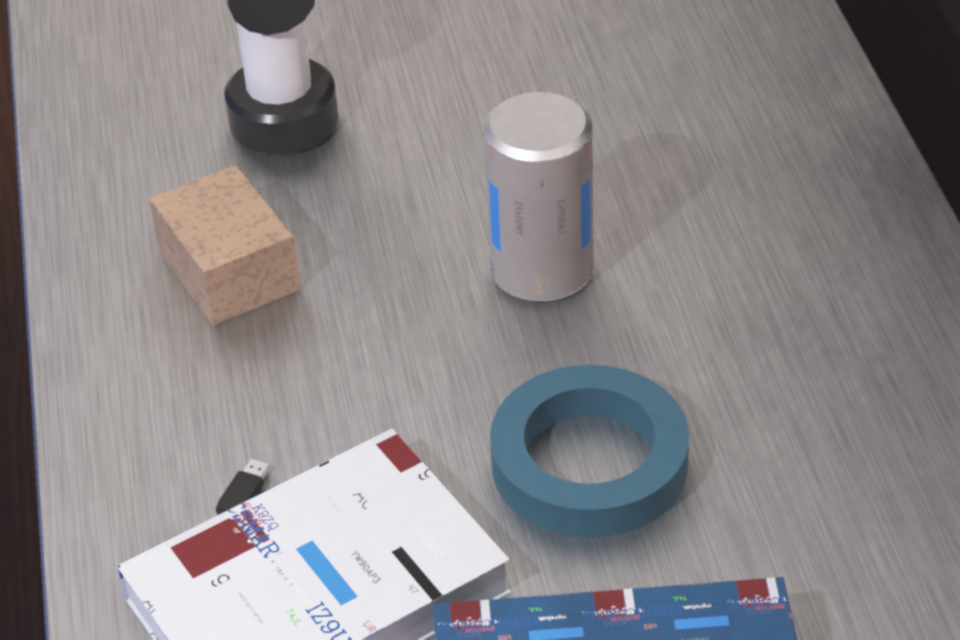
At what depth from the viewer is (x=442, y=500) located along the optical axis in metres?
1.192

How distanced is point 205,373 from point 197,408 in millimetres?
30

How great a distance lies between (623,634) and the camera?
1.112 meters

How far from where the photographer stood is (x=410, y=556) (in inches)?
45.81

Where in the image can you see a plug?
[243, 486]

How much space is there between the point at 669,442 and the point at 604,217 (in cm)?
23.0

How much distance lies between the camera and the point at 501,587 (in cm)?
117.3

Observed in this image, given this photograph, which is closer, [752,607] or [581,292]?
[752,607]

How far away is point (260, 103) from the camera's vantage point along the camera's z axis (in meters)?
1.453

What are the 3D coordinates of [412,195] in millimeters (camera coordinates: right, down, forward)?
(-45, -84, 1430)

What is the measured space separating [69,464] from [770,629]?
43.1 cm

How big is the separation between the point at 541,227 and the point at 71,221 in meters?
0.335

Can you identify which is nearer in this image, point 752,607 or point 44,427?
point 752,607

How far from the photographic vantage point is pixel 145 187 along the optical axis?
1448 millimetres

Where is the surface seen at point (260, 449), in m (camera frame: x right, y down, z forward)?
(-0.131, 0.077, 1.266)

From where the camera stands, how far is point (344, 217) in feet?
4.647

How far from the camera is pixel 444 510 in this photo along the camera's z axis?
1187 mm

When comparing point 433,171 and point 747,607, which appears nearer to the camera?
point 747,607
